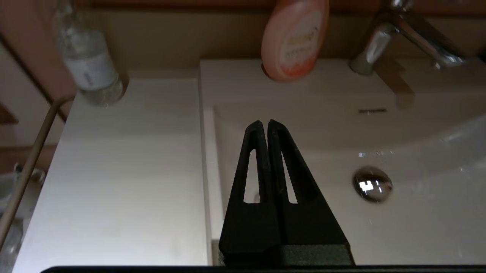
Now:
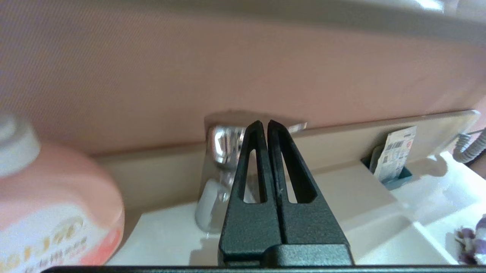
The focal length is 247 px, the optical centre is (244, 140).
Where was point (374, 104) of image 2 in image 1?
out of view
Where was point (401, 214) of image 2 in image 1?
out of view
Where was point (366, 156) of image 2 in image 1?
out of view
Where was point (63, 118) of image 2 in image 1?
out of view
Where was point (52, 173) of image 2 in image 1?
out of view
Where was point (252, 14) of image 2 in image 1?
out of view
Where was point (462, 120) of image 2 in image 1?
out of view
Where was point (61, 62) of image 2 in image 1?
out of view
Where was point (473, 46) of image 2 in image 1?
out of view
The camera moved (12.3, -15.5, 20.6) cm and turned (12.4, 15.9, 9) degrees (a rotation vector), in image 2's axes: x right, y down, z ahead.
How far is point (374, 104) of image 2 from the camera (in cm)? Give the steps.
Same point in image 1: out of view, so can't triangulate
Depth by eye ≈ 36.5 cm
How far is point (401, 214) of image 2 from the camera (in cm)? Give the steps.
Same point in image 1: out of view, so can't triangulate
Depth by eye ≈ 35.5 cm
